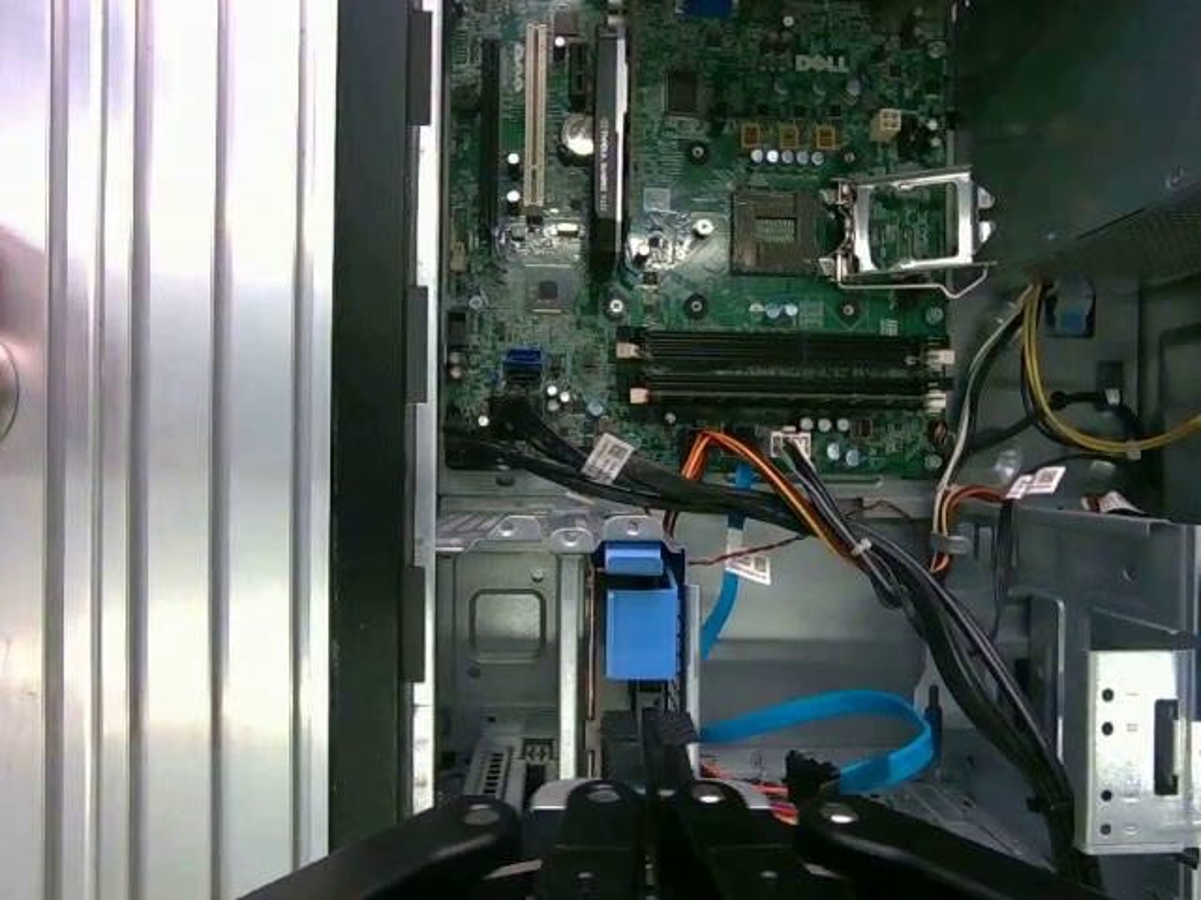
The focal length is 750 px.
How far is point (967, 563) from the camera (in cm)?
33.1
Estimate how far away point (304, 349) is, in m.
0.369
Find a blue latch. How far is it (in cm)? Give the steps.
Pixel: (644, 591)
Edge pixels: (642, 542), (642, 679)
Apparent size = 679 − 542 = 137 px
Physical size ≈ 4.0 cm
Depth = focal length × physical size ÷ apparent size = 750 × 4.0 ÷ 137 = 21.9 cm
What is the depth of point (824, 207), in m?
0.361
